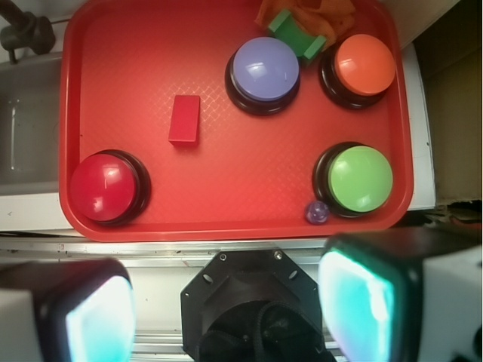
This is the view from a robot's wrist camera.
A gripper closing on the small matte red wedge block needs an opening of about 3 cm.
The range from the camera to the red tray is 29 cm.
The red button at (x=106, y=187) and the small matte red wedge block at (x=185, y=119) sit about 11 cm from each other.
